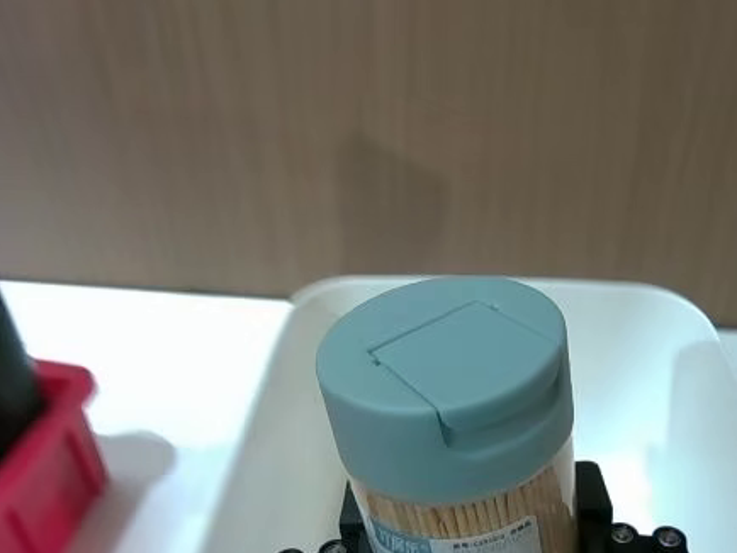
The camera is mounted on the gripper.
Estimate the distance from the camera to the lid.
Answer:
About 10.7 cm
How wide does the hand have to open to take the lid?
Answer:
About 4.1 cm
